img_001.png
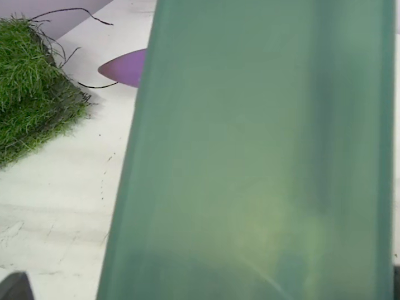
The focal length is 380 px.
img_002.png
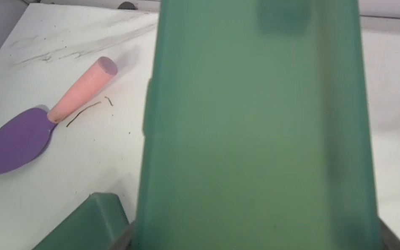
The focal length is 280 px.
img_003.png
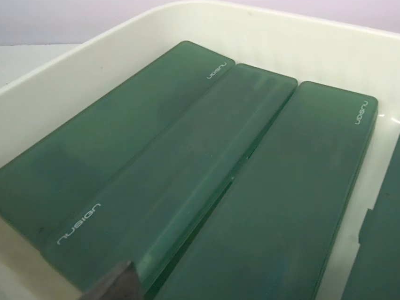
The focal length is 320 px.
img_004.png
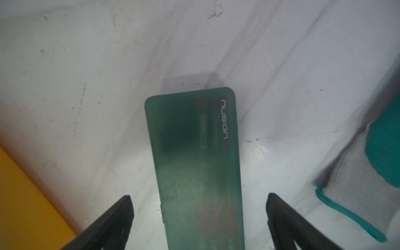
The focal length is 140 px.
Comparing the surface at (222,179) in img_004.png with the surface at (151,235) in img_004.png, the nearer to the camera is the surface at (222,179) in img_004.png.
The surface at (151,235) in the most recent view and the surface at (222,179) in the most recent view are 11.6 cm apart.
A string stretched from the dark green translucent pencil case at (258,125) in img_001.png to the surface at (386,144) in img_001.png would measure 2.9 cm.
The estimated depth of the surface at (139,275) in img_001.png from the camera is 9.9 cm.
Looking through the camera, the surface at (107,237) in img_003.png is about 20.9 cm away.
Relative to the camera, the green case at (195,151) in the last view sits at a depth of 11.0 cm.
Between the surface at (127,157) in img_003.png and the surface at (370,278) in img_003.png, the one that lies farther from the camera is the surface at (127,157) in img_003.png.
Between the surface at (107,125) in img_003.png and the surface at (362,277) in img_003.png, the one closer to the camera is the surface at (362,277) in img_003.png.
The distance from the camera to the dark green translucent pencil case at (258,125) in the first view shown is 9.5 cm.
